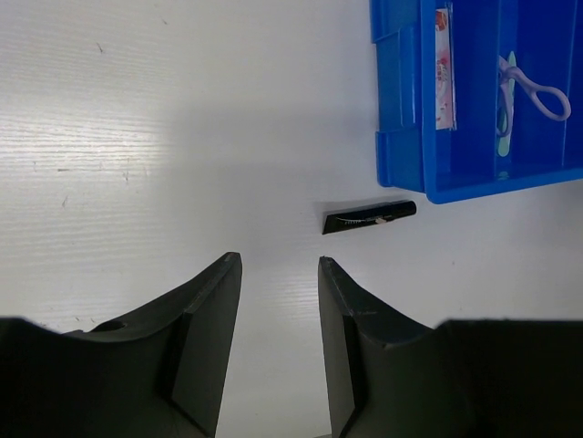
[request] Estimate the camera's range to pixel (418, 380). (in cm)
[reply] 4 centimeters
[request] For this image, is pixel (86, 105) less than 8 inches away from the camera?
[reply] no
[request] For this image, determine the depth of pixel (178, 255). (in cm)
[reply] 31 centimeters
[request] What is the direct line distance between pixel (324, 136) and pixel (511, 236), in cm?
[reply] 27 centimeters
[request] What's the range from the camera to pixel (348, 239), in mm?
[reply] 362 millimeters
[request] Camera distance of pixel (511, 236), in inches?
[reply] 17 inches
